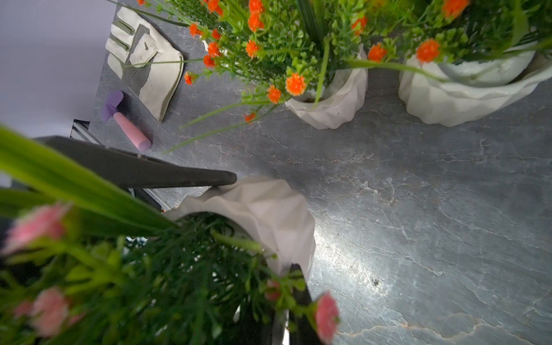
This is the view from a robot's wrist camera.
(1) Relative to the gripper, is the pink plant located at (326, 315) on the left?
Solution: no
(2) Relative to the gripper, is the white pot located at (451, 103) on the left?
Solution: no
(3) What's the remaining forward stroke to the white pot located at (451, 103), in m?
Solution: The white pot located at (451, 103) is 0.09 metres ahead.
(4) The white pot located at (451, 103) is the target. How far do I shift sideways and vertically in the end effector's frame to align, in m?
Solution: The in-plane displacement from the gripper axis to the white pot located at (451, 103) amounts to 0.13 metres to the right and 0.06 metres up.
